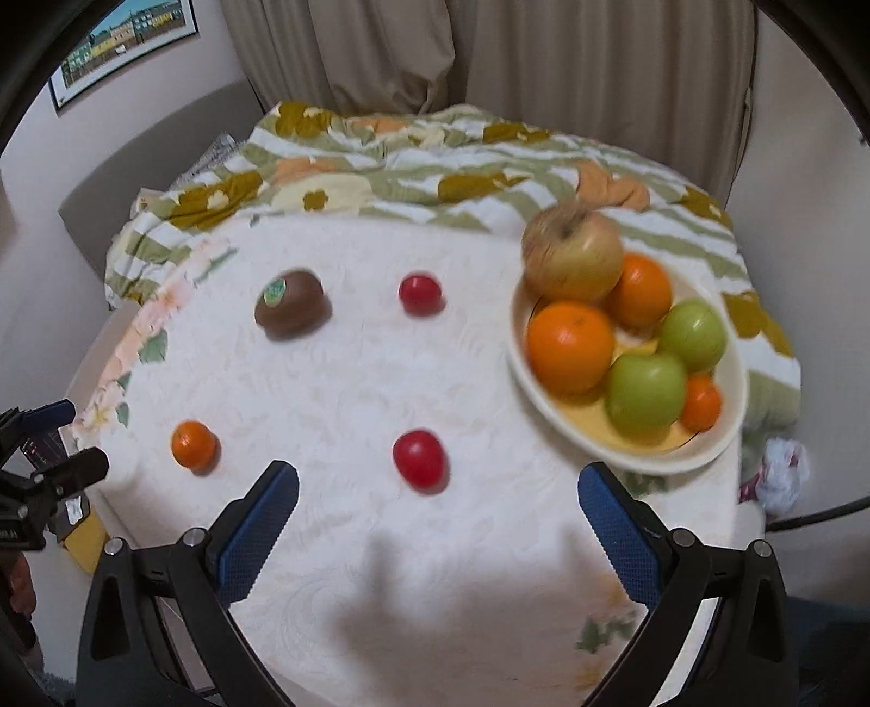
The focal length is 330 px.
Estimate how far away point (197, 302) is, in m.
0.31
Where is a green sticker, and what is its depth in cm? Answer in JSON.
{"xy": [273, 293], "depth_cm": 23.6}
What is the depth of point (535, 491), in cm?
18.3
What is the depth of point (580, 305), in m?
0.19
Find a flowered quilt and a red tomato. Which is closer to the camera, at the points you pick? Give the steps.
Flowered quilt: pixel (463, 168), depth: about 73.8 cm
Red tomato: pixel (418, 452), depth: about 17.9 cm
Compare the depths: 17.9 < 73.8
Closer: red tomato
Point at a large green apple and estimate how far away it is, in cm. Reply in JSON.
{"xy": [645, 384], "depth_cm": 15.9}
